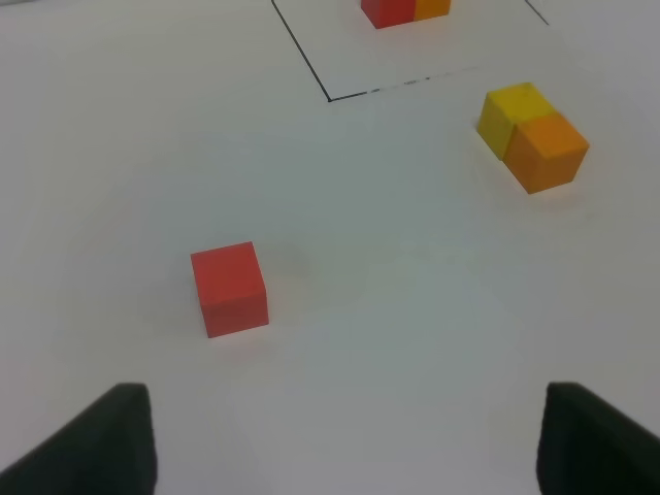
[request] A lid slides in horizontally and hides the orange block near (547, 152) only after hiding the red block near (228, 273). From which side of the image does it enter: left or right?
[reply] Left
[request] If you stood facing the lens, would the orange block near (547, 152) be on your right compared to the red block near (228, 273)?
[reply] No
